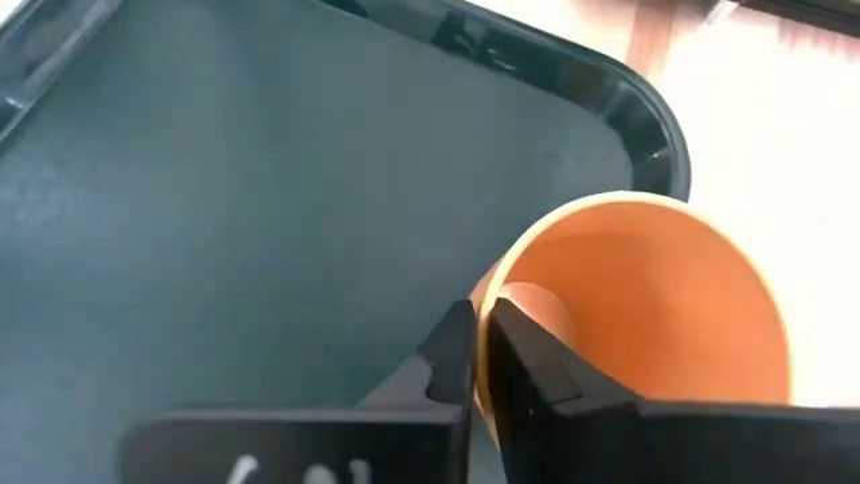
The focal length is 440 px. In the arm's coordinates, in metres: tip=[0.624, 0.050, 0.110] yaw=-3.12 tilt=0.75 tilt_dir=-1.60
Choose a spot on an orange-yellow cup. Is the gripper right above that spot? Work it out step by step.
Orange-yellow cup: pixel (642, 288)
Where the gripper would land: (447, 367)
Offset right in the picture ≈ 0.059 m
Offset up in the picture ≈ 0.017 m
Picture right, in the arm's axes = (cos(yaw), sin(yaw)) = (cos(-3.12), sin(-3.12)) = (-1.000, -0.022)
Picture up, in the arm's axes = (-sin(yaw), cos(yaw)) = (0.022, -1.000)
Move = offset right · picture right + offset up · picture up = 0.059 · (-1.000, -0.022) + 0.017 · (0.022, -1.000) = (-0.059, -0.018) m
Goal = tip + move = (0.624, 0.050) + (-0.059, -0.018) = (0.565, 0.032) m
Distance to move = √((-0.059)² + (-0.018)²) = 0.062 m
Lined up (within 0.02 m)? 0.062 ≥ 0.02, so no
